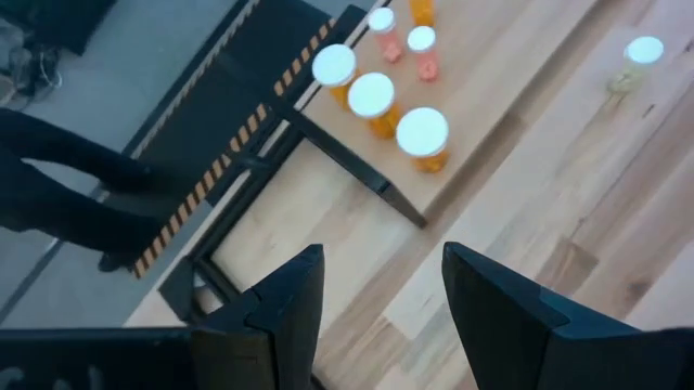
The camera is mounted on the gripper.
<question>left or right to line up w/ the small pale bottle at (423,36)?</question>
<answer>Right for the small pale bottle at (423,36).</answer>
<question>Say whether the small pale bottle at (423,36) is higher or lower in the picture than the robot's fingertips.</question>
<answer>In the picture, the small pale bottle at (423,36) appears higher than the robot's fingertips.</answer>
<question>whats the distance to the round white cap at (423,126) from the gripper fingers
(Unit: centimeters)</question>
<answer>22.4 centimeters away.</answer>
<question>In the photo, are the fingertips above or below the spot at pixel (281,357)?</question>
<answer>The fingertips appear above the spot at pixel (281,357) in the photo.</answer>
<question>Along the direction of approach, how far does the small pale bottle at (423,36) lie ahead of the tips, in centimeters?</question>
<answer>Looks like 27.1 centimeters.</answer>
